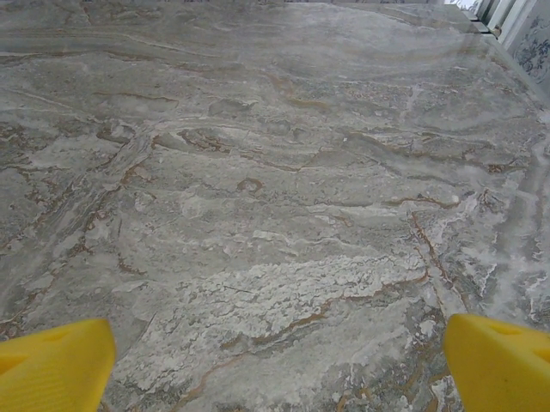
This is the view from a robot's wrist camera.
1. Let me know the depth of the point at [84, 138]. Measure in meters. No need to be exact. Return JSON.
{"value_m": 0.22}
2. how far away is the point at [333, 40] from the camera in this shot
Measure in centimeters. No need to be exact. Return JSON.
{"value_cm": 31}
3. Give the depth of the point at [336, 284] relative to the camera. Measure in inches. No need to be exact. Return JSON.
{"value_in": 6}
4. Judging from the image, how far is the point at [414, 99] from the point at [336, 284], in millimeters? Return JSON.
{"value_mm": 174}
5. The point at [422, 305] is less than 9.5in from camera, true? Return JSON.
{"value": true}
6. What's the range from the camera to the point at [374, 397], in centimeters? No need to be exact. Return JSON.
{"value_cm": 14}
